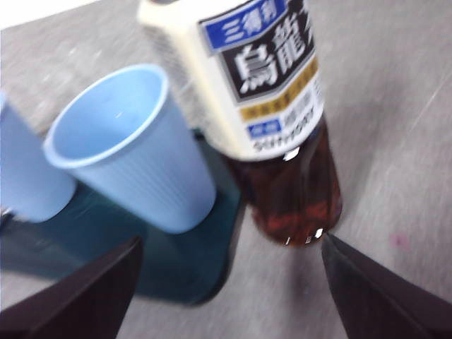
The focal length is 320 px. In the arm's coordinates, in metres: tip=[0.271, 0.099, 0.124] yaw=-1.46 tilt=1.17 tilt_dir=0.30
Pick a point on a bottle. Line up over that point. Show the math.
Bottle: pixel (247, 56)
Spot straight below the gripper: (297, 324)
Error right in the image ≈ 0.026 m (as if seen from straight overhead; perspective puts the point's pixel left of the landing spot)
Error up in the image ≈ 0.034 m
Image right, in the arm's axes = (cos(yaw), sin(yaw)) = (cos(-1.46), sin(-1.46)) = (0.111, -0.994)
Image up, in the arm's axes = (-sin(yaw), cos(yaw)) = (0.994, 0.111)
Move = error right × image right + error up × image up = 0.026 × (0.111, -0.994) + 0.034 × (0.994, 0.111) = (0.037, -0.022) m
Goal = tip + move = (0.271, 0.099) + (0.037, -0.022) = (0.308, 0.077) m
Distance to move = √(0.037² + (-0.022)²) = 0.043 m
Lined up before the move (within 0.02 m)? 0.043 ≥ 0.02, so no
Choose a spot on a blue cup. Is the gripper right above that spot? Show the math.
Blue cup: pixel (107, 120)
Spot straight below the gripper: (297, 324)
Error right in the image ≈ -0.099 m
Error up in the image ≈ 0.122 m
Image right, in the arm's axes = (cos(yaw), sin(yaw)) = (cos(-1.46), sin(-1.46)) = (0.111, -0.994)
Image up, in the arm's axes = (-sin(yaw), cos(yaw)) = (0.994, 0.111)
Move = error right × image right + error up × image up = -0.099 × (0.111, -0.994) + 0.122 × (0.994, 0.111) = (0.110, 0.112) m
Goal = tip + move = (0.271, 0.099) + (0.110, 0.112) = (0.381, 0.211) m
Distance to move = √(0.110² + 0.112²) = 0.157 m
Lined up (within 0.02 m)? 0.157 ≥ 0.02, so no
